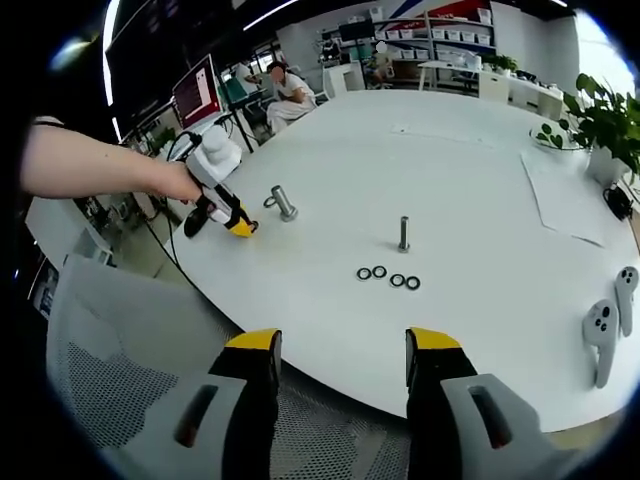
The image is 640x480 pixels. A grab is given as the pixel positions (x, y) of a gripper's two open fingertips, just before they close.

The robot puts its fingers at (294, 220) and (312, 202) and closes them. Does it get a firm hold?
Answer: No

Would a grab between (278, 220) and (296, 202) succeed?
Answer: No

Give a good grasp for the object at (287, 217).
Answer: [[267, 210], [298, 194]]

